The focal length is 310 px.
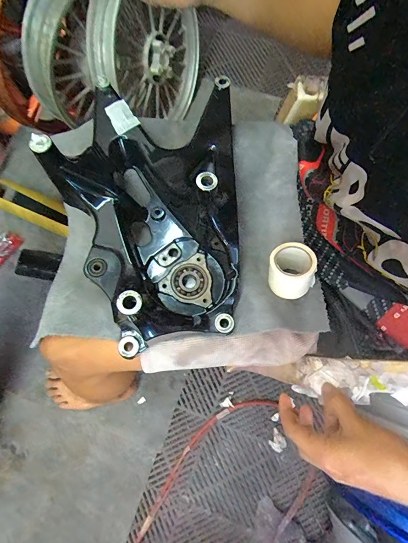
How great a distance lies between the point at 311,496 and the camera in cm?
73.8

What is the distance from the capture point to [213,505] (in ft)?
2.417

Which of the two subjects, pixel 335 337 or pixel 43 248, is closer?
pixel 335 337

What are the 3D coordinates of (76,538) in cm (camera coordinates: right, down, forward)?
(-30.1, 62.9, 72.0)

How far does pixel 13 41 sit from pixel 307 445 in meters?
0.951

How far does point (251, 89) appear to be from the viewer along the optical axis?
3.189ft

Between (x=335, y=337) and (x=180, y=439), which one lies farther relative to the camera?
(x=180, y=439)

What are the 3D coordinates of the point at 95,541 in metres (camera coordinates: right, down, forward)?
(-0.252, 0.629, 0.711)

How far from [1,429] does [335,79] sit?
996 millimetres

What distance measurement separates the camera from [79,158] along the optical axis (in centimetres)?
36.9

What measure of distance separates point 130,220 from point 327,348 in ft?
1.006

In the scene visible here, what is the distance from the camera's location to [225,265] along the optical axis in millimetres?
391

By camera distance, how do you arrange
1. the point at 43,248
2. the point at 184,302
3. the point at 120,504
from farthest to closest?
the point at 43,248
the point at 120,504
the point at 184,302

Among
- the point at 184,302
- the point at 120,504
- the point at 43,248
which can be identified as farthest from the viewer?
the point at 43,248

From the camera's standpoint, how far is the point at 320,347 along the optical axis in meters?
0.398

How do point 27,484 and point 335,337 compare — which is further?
point 27,484

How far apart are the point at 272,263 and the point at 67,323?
0.835 ft

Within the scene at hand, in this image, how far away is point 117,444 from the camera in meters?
0.777

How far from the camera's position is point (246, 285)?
38.8cm

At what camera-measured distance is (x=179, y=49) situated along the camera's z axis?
821 millimetres

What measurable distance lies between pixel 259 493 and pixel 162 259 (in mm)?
679

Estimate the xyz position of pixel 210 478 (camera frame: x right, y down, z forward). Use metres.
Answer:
(0.015, 0.509, 0.750)

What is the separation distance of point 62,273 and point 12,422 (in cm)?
57.8
